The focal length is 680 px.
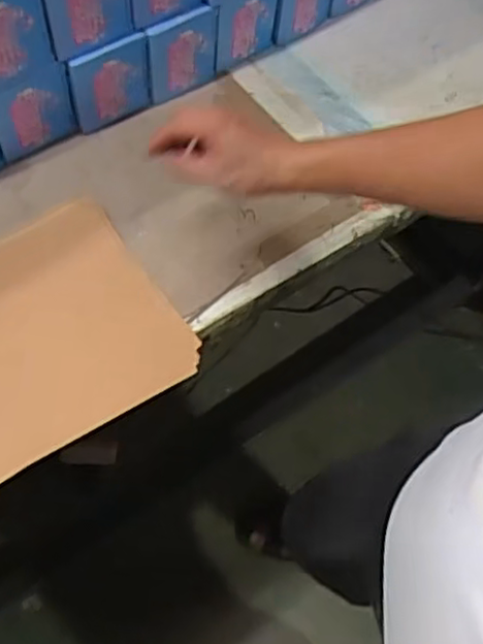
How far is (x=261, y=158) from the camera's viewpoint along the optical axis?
515mm

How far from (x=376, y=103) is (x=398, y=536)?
522 millimetres

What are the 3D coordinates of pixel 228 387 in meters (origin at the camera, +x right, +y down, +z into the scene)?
(-0.027, 0.116, 1.336)

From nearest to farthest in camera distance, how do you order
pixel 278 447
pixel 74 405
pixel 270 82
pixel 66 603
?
pixel 74 405
pixel 270 82
pixel 66 603
pixel 278 447

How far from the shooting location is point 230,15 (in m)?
0.71

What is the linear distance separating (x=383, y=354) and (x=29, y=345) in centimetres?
92.3

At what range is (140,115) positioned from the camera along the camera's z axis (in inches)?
29.43

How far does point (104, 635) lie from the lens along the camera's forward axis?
1.15 m

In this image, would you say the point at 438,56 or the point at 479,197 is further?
the point at 438,56

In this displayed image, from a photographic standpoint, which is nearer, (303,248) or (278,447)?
(303,248)

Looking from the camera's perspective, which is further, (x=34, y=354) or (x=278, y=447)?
(x=278, y=447)

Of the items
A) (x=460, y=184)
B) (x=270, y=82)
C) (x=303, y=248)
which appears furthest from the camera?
(x=270, y=82)

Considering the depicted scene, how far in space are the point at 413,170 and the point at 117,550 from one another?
91.8 centimetres

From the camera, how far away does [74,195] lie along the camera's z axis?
68.2 cm

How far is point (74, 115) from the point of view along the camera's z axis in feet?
2.31

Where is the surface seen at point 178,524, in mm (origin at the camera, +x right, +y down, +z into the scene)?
(-111, 332, 1229)

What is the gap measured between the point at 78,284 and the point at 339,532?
0.34m

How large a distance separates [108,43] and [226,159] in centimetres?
23.0

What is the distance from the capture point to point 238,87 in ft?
2.54

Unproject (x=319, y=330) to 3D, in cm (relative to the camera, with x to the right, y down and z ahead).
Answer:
(15.6, 0.9, 141.7)

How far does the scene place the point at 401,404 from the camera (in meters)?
1.40

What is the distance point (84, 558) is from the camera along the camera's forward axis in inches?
45.94

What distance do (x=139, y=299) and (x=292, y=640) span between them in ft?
2.60
